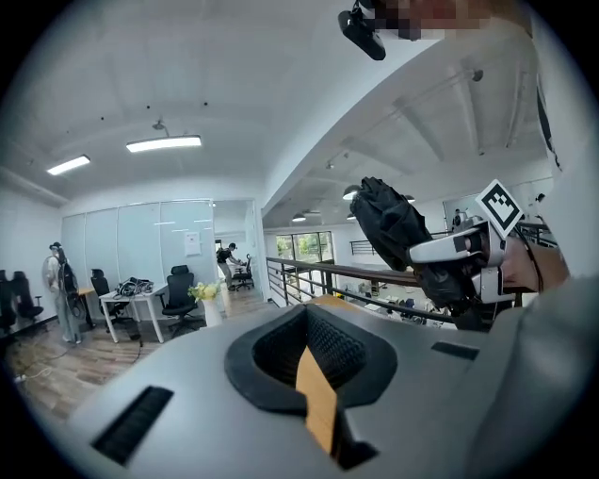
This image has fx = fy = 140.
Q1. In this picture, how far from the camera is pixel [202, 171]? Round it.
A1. It's about 2.6 meters away.

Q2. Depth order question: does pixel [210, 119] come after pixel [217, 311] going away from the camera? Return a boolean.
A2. true

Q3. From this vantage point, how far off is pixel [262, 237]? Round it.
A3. The depth is 3.1 meters.

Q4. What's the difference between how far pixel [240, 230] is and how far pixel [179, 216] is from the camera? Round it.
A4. Something like 3.0 meters.

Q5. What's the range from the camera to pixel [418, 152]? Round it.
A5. 3.1 meters or so.

